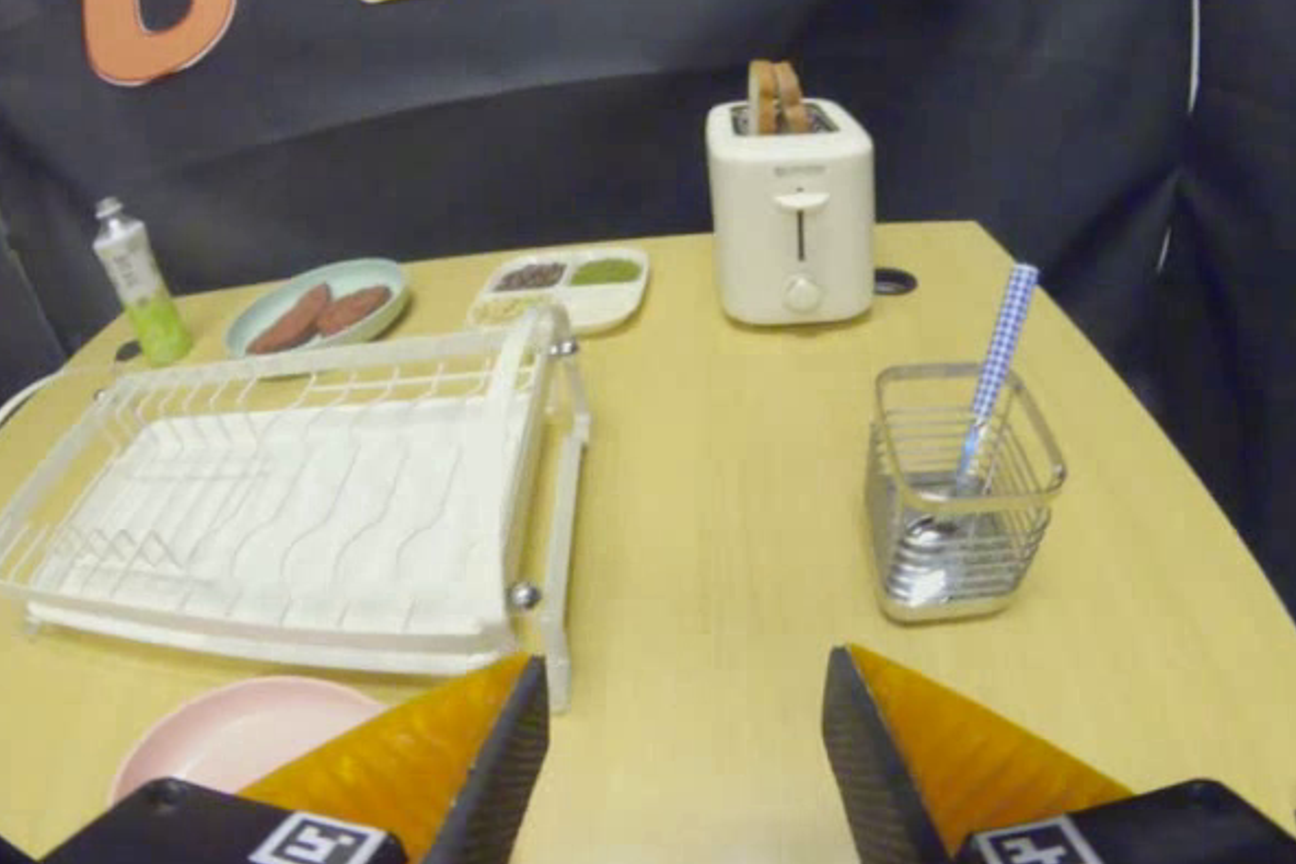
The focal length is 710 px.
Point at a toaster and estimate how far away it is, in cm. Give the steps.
Position in the image: (789, 182)
Opposite edges: (712, 214), (872, 209)
Span in the image = √((872 - 712)² + (214 - 209)²) = 160 px
Physical span ≈ 11.9 cm
Distance from the camera = focal length × physical span / span in the image = 710 × 11.9 / 160 = 52.8 cm
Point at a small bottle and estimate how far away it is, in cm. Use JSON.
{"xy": [117, 243], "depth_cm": 51.3}
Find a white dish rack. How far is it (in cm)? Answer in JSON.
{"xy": [272, 510], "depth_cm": 39.8}
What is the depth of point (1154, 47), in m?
0.652
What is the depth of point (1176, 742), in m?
0.231
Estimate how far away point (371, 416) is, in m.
0.493
